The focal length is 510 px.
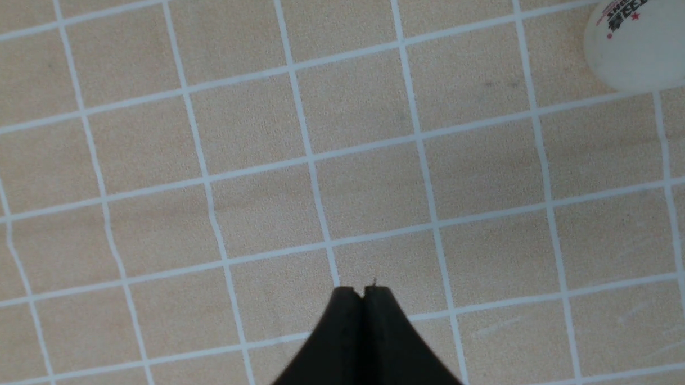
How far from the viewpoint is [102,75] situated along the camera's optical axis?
0.226 metres

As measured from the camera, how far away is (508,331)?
0.722 ft

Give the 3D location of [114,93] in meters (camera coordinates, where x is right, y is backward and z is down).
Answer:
(-0.100, -0.226, -0.043)

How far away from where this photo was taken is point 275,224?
0.738 ft

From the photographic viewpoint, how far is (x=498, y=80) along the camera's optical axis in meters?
0.210

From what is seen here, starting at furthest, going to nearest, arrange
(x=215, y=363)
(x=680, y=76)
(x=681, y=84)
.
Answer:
(x=215, y=363) > (x=681, y=84) > (x=680, y=76)

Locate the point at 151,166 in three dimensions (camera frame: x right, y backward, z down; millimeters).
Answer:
(-85, -228, -11)

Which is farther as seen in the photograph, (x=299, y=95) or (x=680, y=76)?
(x=299, y=95)

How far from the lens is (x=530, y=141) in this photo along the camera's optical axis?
0.690 ft

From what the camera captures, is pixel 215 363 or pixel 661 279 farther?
pixel 215 363

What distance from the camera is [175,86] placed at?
223 millimetres

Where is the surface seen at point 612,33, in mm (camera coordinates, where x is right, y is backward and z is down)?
(92, -174, -55)

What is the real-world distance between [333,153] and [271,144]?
27 millimetres

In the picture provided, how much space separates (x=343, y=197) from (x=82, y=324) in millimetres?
136

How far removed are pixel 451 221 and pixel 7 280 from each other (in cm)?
20.7

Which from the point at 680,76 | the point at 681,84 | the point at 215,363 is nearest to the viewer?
the point at 680,76

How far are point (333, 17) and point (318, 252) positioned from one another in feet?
0.330

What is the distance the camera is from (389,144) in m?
0.216

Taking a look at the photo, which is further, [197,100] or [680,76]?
[197,100]

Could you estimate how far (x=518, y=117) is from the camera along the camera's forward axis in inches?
8.27

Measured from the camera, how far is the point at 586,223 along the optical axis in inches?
8.33

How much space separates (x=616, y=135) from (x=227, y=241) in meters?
0.171

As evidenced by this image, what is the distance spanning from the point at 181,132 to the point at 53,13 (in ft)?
0.250
